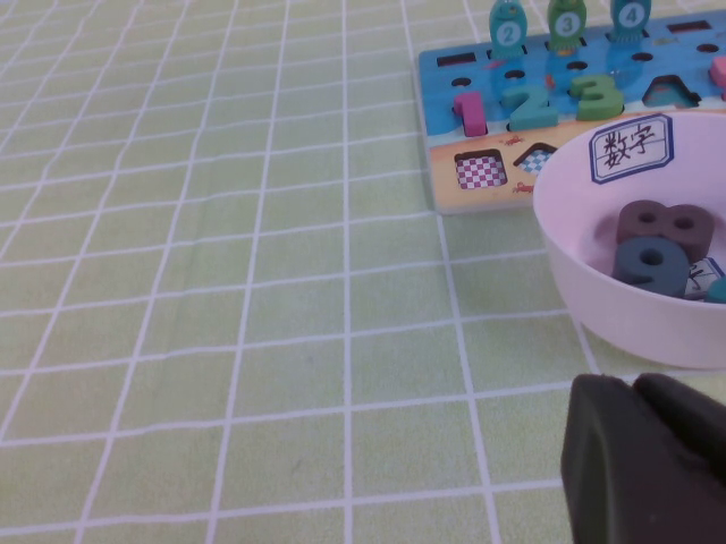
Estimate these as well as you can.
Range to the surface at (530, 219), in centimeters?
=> 37.8 centimeters
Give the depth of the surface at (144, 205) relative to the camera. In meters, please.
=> 0.454 meters
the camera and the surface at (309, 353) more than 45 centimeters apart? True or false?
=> False
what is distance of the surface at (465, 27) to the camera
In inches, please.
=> 22.9 inches
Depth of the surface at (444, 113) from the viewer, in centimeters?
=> 46.2 centimeters
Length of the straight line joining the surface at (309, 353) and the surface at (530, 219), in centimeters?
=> 14.4 centimeters
